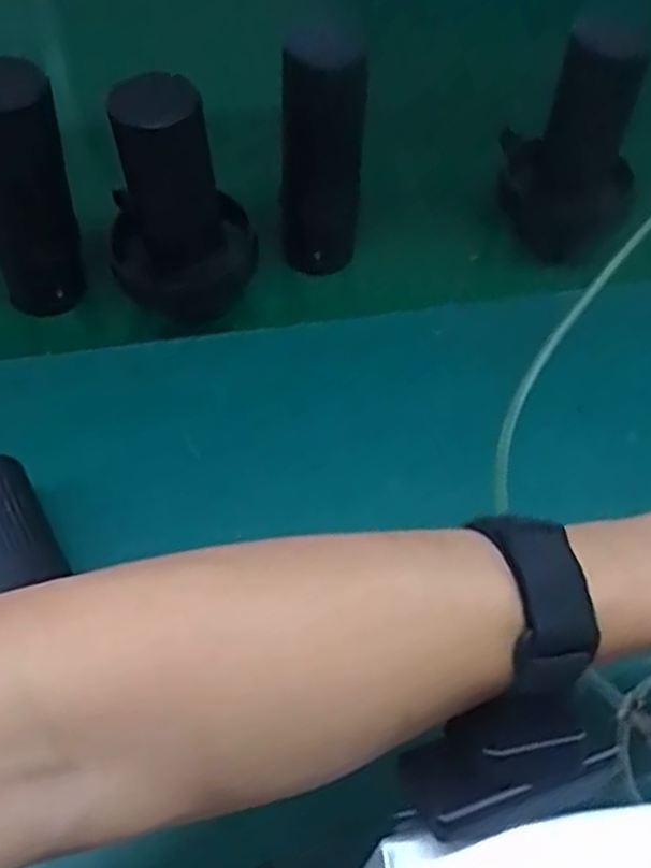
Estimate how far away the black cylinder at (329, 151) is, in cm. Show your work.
Edges: (325, 25), (322, 275)
Physical span ≈ 16.6 cm
Apparent span = √((325 − 322)² + (275 − 25)²) = 250 px
Focal length ≈ 850 px
Depth = focal length × physical span ÷ apparent span = 850 × 16.6 ÷ 250 = 56.4 cm
